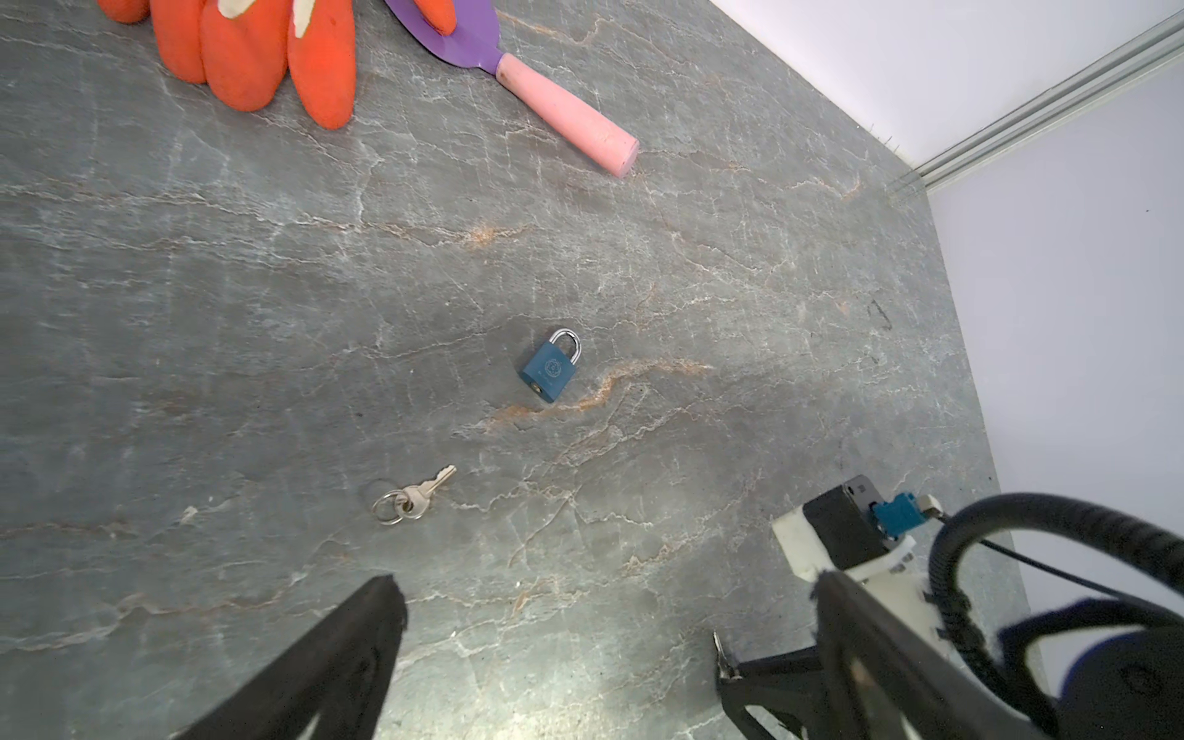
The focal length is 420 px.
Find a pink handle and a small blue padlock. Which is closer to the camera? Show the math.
Pink handle: pixel (602, 140), depth ≈ 27.0 cm
Small blue padlock: pixel (549, 371), depth ≈ 23.4 cm
Depths: 23.4 < 27.0
Answer: small blue padlock
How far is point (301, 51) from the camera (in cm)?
19.8
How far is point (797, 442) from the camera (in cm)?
34.6
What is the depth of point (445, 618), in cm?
18.9
